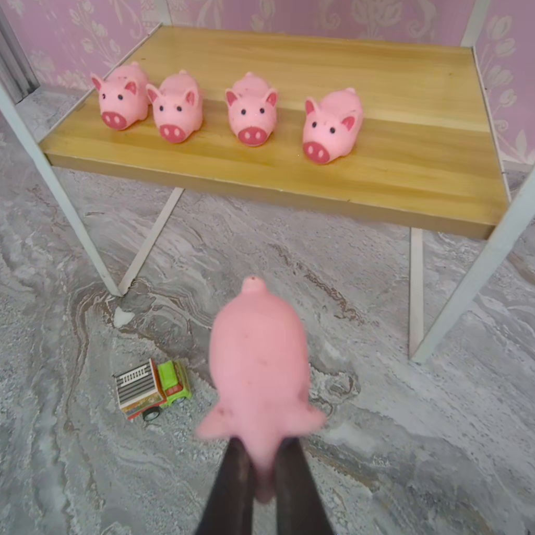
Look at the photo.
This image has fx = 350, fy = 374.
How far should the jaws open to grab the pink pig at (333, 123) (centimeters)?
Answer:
3.4cm.
